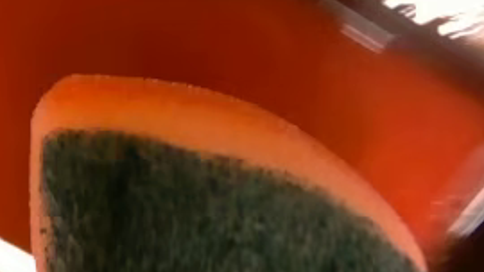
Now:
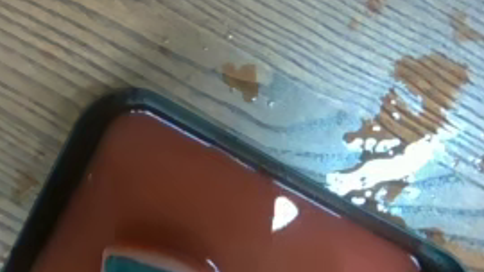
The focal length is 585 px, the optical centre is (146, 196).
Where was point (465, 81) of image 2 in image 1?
out of view
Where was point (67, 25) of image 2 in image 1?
out of view
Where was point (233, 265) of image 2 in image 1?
hidden
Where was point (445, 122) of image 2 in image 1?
out of view
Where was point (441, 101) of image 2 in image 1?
out of view
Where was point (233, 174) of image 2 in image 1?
out of view
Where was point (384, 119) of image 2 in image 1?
out of view
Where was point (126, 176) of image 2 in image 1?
out of view
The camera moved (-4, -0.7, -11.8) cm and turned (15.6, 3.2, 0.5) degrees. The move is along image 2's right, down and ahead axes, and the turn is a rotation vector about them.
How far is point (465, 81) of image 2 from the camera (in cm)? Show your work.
In image 1: out of view, so can't triangulate
Depth ≈ 27.1 cm
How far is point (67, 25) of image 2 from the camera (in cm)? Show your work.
In image 1: out of view, so can't triangulate
Depth ≈ 28.4 cm
